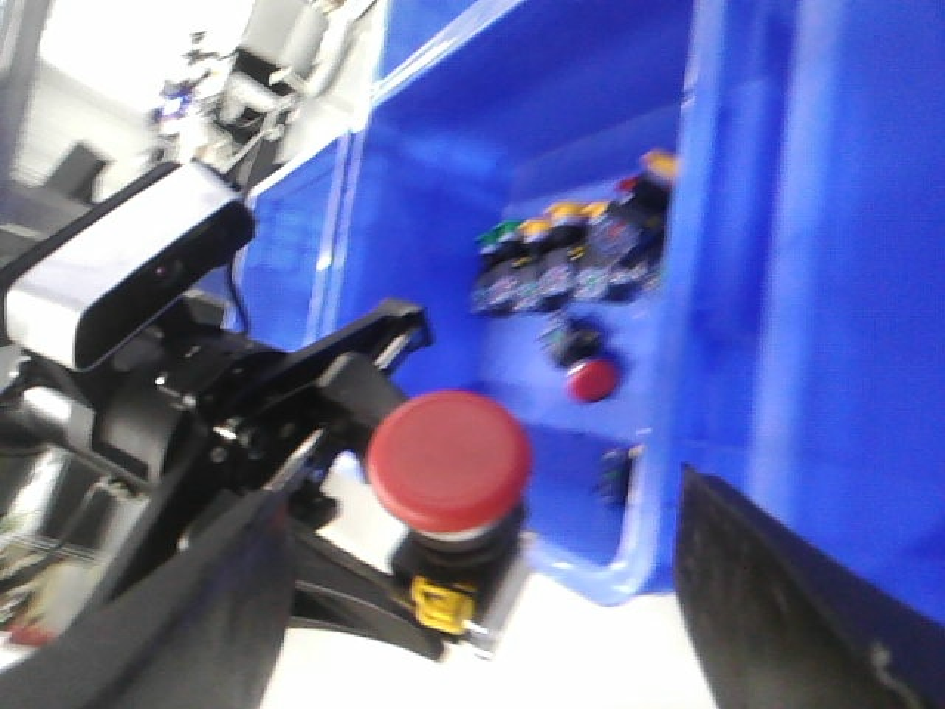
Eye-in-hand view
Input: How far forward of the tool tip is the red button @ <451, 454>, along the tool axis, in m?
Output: 0.049 metres
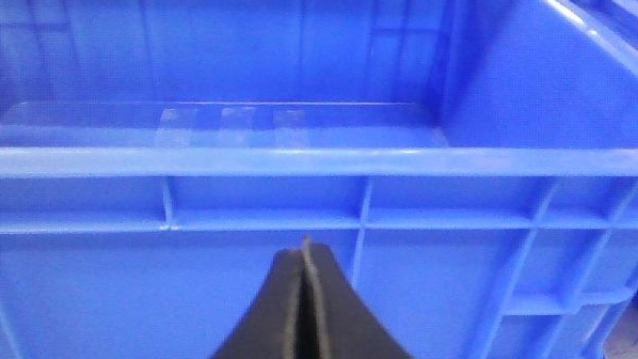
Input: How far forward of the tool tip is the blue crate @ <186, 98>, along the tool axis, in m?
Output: 0.374 metres
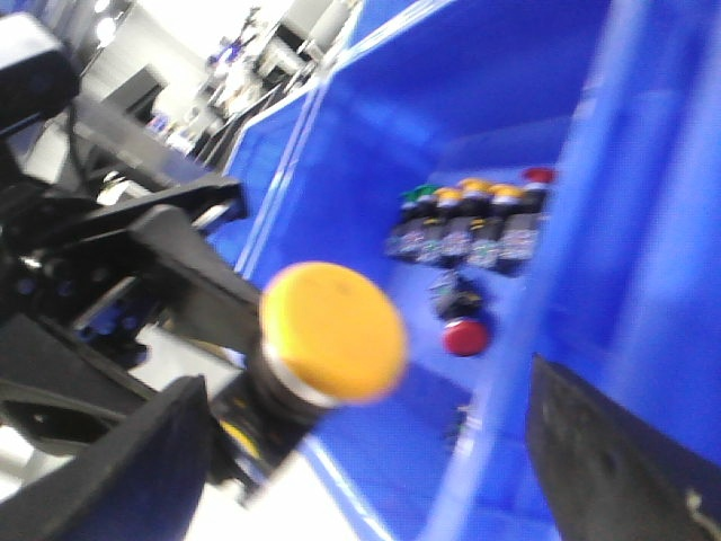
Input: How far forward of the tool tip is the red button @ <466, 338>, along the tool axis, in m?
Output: 0.285 metres
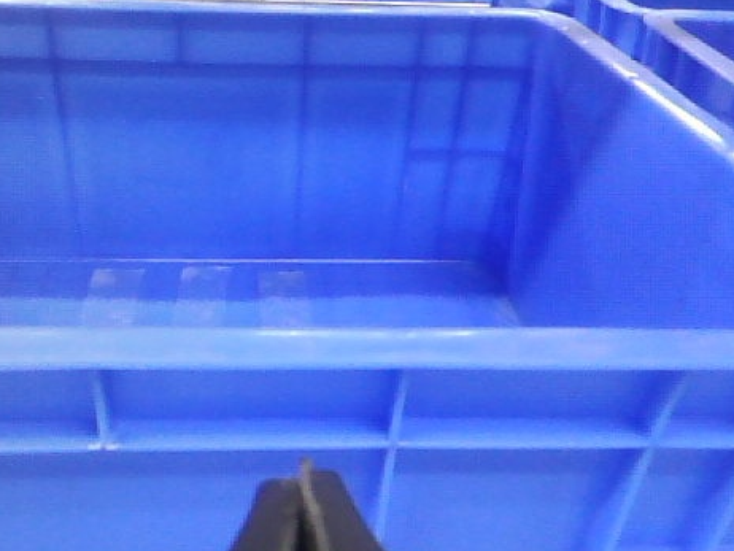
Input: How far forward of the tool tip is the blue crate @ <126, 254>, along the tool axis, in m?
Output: 0.372 metres
